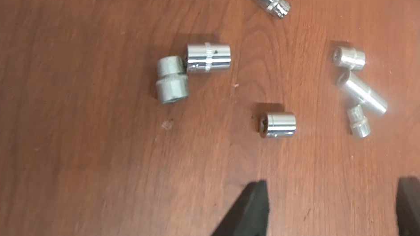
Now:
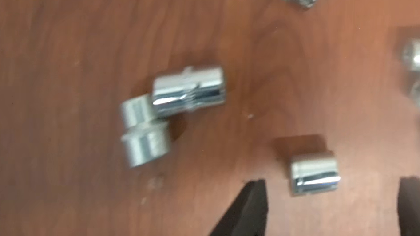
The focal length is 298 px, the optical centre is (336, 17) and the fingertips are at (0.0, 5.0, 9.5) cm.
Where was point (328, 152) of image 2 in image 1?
[288, 112]
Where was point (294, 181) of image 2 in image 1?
[265, 129]
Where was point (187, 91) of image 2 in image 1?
[208, 57]
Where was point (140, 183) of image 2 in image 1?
[156, 124]
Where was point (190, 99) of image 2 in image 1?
[209, 62]
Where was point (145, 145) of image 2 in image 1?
[173, 89]
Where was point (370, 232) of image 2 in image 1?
[309, 176]
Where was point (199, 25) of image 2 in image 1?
[209, 19]
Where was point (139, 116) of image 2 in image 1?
[171, 68]
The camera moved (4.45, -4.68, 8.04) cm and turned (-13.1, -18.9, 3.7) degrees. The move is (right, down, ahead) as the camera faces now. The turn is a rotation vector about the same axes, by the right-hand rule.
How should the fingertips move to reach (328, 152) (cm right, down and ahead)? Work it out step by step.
Same point in image 1: (288, 112)
Lens distortion: small
Corrected for the turn = (288, 112) rotated by (13.1, 18.9, -3.7) degrees = (391, 40)
Parallax in y = 40 - 152 = -112 px
Pixels from centre = 40 - 17 = 23 px
Depth = (focal length * move down - pixels from centre * move ahead) / parallax = (298 * (-4.68) - 23 * 8.04) / (-112) = (-1394.64 - 184.92) / (-112) = -1579.56 / (-112) = 14.1 cm
Right of the camera ≈ -0.4 cm
Down from the camera ≈ 6.0 cm
Offset = (right, down, depth) - fingertips = (-0.4, 6.0, 14.1) - (0.0, 5.0, 9.5) = (-0.4, 1.0, 4.6) cm
Between the fingers? no
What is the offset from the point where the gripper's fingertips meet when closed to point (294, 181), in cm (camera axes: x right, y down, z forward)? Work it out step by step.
Same point in image 1: (265, 129)
Lens distortion: small
Corrected for the turn = (265, 129) rotated by (13.1, 18.9, -3.7) degrees = (371, 55)
Parallax in y = 55 - 181 = -126 px
Pixels from centre = 55 - 17 = 38 px
Depth = (focal length * move down - pixels from centre * move ahead) / parallax = (298 * (-4.68) - 38 * 8.04) / (-126) = (-1394.64 - 305.52) / (-126) = -1700.16 / (-126) = 13.5 cm
Right of the camera ≈ -1.9 cm
Down from the camera ≈ 7.0 cm
Offset = (right, down, depth) - fingertips = (-1.9, 7.0, 13.5) - (0.0, 5.0, 9.5) = (-1.9, 2.0, 4.0) cm
Between the fingers? no
